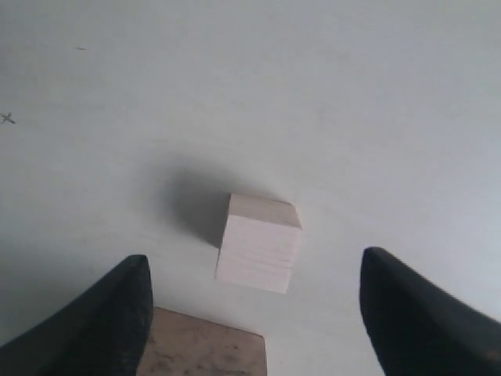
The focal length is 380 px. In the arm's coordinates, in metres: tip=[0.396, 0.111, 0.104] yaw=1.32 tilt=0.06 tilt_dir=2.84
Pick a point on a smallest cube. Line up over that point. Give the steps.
Smallest cube: at (260, 246)
Where the gripper would land: (248, 167)
Offset right in the image ≈ 0.006 m
Offset up in the image ≈ -0.031 m
Image right, in the arm's axes = (cos(yaw), sin(yaw)) = (cos(1.32), sin(1.32)) = (0.248, 0.969)
Image up, in the arm's axes = (-sin(yaw), cos(yaw)) = (-0.969, 0.248)
Move = offset right · image right + offset up · image up = 0.006 · (0.248, 0.969) + (-0.031) · (-0.969, 0.248) = (0.032, -0.002) m
Goal = tip + move = (0.396, 0.111) + (0.032, -0.002) = (0.428, 0.109) m
Length of the move = √(0.032² + (-0.002)²) = 0.032 m
Lined up before the move (within 0.02 m)? 0.032 ≥ 0.02, so no
